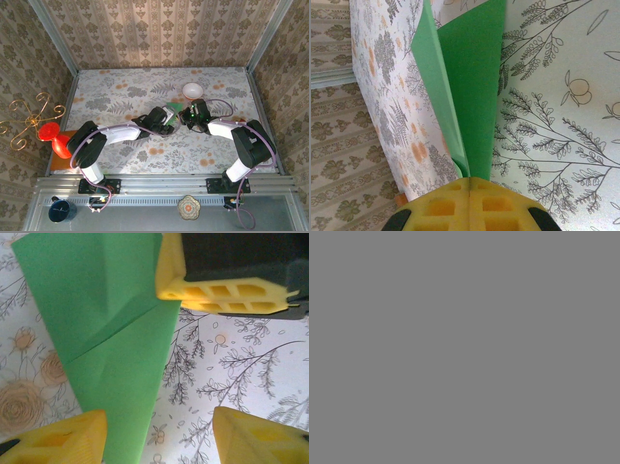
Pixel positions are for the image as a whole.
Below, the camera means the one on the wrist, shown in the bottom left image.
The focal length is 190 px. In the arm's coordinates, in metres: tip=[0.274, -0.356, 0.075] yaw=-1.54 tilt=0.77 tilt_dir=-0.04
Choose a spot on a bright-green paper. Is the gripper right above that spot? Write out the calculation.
Bright-green paper: at (106, 343)
Going straight down, the gripper lands at: (154, 414)
Gap right in the image: about -0.032 m
Gap up in the image: about 0.044 m
Image right, in the arm's axes = (cos(yaw), sin(yaw)) = (cos(-1.54), sin(-1.54)) = (0.031, -1.000)
Image up, in the arm's axes = (-sin(yaw), cos(yaw)) = (1.000, 0.031)
Move = gap right * image right + gap up * image up = -0.032 * (0.031, -1.000) + 0.044 * (1.000, 0.031) = (0.043, 0.033) m
Goal = tip + move = (0.274, -0.356) + (0.043, 0.033) = (0.317, -0.323) m
Length of the move = sqrt(0.043^2 + 0.033^2) = 0.054 m
Lined up (within 0.02 m)? 0.054 >= 0.02, so no
